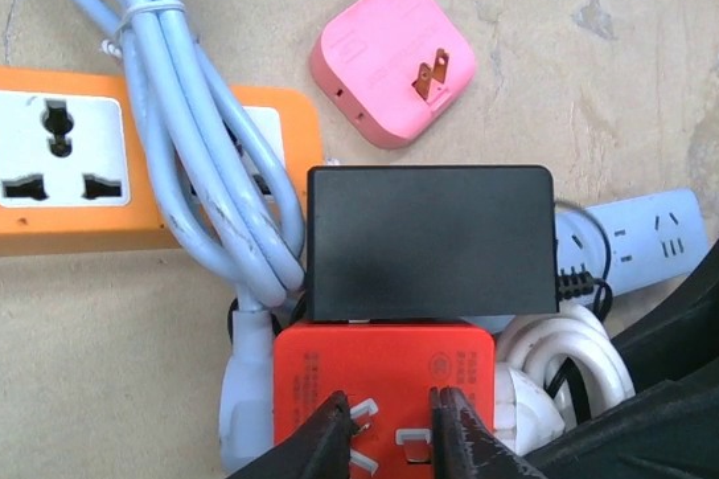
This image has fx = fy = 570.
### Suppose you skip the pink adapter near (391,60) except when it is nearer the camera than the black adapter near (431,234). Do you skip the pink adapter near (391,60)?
yes

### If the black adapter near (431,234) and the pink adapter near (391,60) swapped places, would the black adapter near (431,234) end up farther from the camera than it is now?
yes

